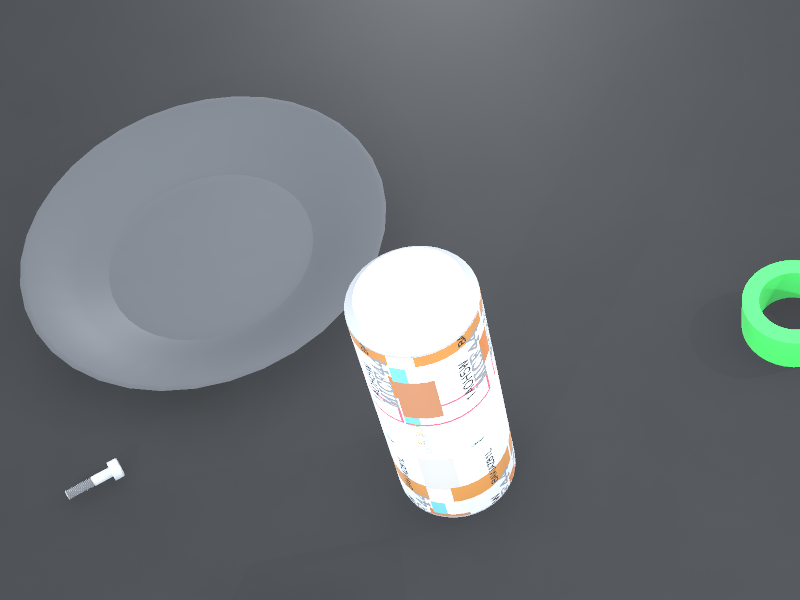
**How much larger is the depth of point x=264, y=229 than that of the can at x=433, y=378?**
How much farther point x=264, y=229 is than the can at x=433, y=378 from the camera: 207 mm.

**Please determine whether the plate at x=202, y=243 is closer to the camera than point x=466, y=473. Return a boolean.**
False

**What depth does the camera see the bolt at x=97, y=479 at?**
The bolt at x=97, y=479 lies at roughly 693 mm from the camera.

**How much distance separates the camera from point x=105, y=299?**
Seen from the camera, point x=105, y=299 lies at a depth of 760 mm.

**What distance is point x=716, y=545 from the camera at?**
The depth of point x=716, y=545 is 627 mm.

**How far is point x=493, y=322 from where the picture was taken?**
Measured from the camera, point x=493, y=322 is 717 mm away.

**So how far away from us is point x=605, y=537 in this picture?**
Seen from the camera, point x=605, y=537 lies at a depth of 638 mm.

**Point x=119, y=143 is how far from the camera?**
The camera sees point x=119, y=143 at a depth of 807 mm.

